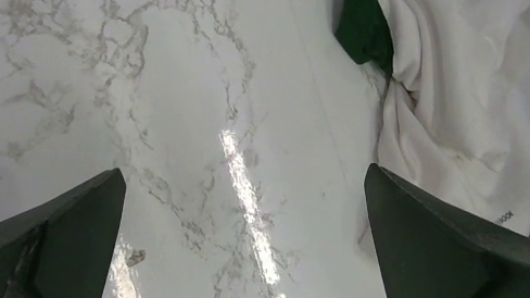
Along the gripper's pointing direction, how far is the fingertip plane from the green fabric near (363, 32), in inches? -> 7.5
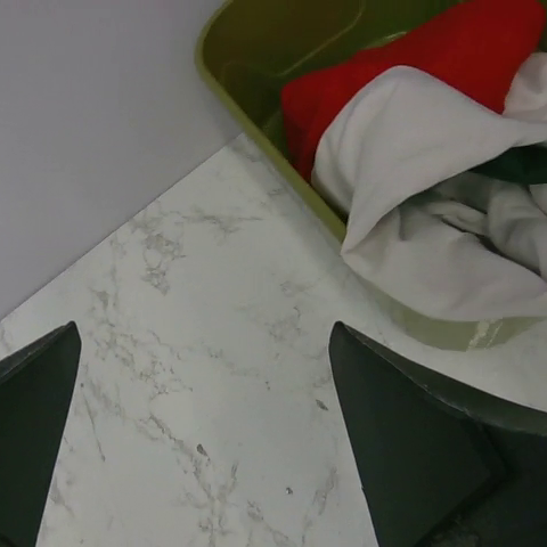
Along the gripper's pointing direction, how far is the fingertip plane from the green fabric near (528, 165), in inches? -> 4.7
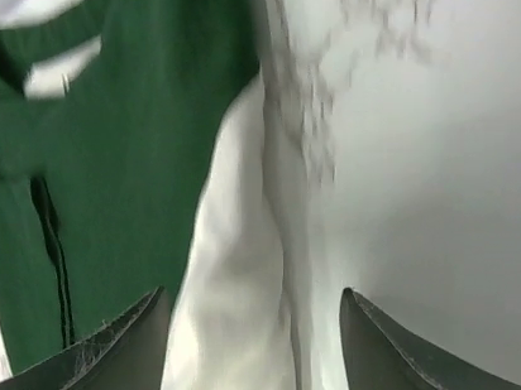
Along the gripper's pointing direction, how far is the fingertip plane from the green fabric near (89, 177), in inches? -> 3.8
